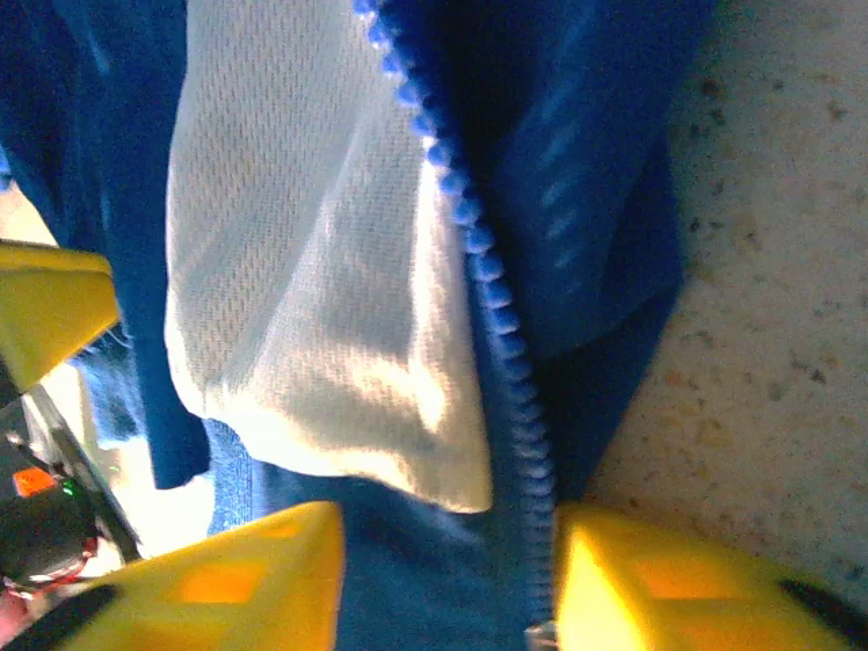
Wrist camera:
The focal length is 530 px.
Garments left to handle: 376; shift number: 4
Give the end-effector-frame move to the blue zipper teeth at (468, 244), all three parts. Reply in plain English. 0.3 cm to the right, 5.0 cm up and 0.5 cm forward, gripper frame.
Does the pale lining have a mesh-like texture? Yes, the pale lining has a mesh-like texture.
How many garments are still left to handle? There are 376 garments left to handle.
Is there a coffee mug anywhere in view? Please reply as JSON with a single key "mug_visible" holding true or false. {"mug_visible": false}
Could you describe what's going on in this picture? A blue garment with a zip and a pale mesh lining lies close to the camera, with a speckled pale surface to the right. Blurry yellow gripper fingers reach in from the bottom edge, and another yellow piece shows at the left. Some dark equipment with a bit of orange and red is visible in the lower left.
